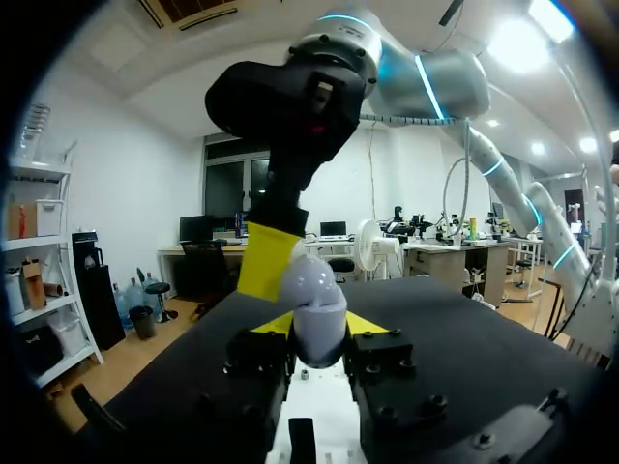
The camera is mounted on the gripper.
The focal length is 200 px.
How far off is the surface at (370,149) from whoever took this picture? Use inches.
109.6 inches.

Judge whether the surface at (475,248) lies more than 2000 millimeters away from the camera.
No.

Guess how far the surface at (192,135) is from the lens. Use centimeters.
251.0 centimeters.

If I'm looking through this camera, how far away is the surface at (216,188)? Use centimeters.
296.8 centimeters.

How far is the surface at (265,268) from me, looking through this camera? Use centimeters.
10.0 centimeters.

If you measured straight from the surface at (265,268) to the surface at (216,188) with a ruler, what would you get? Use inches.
133.9 inches.

